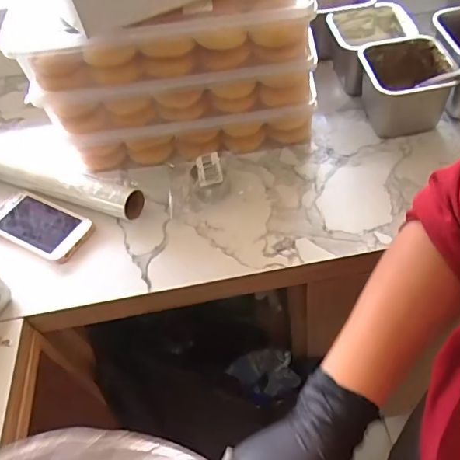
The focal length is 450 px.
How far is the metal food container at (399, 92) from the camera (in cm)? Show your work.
Edges: (409, 37), (409, 135)
Physical size ≈ 14.1 cm
Size in pixels = 135 - 37 = 98 px
Depth = focal length · physical size / size in pixels = 450 · 14.1 / 98 = 64.7 cm
